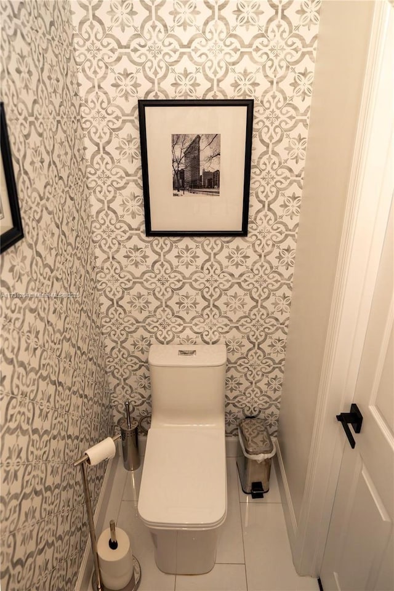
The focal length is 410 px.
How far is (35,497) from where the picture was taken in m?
1.27

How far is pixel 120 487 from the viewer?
223 centimetres

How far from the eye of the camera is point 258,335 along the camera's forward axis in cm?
211

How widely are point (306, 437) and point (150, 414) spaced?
95cm

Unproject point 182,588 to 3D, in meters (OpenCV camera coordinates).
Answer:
(-0.06, 1.26, 1.78)

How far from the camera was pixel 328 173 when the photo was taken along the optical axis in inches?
57.3

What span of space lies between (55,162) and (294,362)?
1332mm

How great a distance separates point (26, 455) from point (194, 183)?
1220mm

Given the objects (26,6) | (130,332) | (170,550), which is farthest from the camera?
(130,332)

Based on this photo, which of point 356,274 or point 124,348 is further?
point 124,348

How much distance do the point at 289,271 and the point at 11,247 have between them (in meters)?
1.26

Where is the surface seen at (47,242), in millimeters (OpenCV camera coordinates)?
(-493, -175, 1365)

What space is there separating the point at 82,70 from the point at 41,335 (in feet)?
3.52

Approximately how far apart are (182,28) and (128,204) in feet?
2.33

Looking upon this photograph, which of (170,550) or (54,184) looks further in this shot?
(170,550)

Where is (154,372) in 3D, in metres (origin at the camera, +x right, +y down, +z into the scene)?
(-0.21, 0.37, 2.02)

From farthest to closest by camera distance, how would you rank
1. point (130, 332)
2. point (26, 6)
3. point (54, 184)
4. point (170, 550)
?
point (130, 332), point (170, 550), point (54, 184), point (26, 6)

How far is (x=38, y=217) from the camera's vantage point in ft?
4.26

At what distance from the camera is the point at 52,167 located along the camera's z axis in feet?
4.62

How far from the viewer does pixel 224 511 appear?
1.63m

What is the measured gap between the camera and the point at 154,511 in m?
1.62

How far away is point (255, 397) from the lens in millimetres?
2277

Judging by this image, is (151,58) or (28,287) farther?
(151,58)
